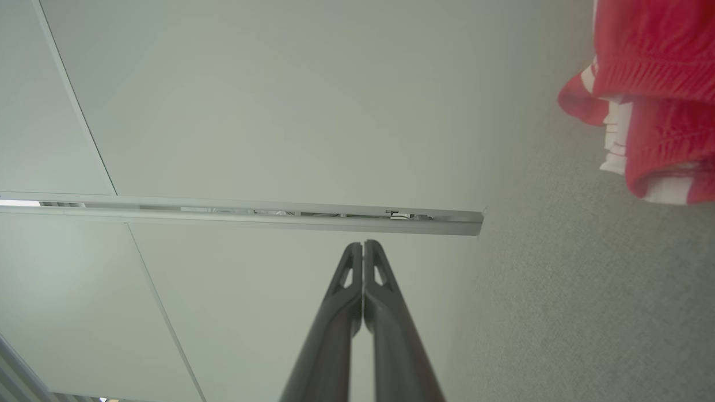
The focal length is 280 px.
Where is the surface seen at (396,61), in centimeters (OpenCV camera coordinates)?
(7.4, -27.2, 54.9)

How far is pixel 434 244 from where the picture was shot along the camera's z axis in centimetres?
74.1

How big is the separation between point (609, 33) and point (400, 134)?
1.565 feet

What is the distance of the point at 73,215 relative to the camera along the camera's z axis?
680mm

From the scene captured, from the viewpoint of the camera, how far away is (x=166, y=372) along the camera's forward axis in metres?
0.939

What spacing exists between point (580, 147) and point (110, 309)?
45.37 inches

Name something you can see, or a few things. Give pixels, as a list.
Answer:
- garment (660,93)

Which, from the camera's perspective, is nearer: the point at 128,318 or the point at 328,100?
the point at 328,100

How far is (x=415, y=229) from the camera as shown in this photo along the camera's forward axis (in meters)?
0.713

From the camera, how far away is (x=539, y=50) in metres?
0.328

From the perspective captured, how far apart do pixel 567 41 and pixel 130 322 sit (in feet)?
3.874

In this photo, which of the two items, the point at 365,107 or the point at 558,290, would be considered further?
the point at 365,107

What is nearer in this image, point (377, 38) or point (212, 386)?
point (377, 38)

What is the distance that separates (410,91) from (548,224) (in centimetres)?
39.8

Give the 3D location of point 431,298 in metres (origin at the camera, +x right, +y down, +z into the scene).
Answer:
(0.214, 0.285, 0.822)

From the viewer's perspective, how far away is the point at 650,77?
118mm

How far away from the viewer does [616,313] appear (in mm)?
187

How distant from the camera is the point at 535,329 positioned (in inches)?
11.08
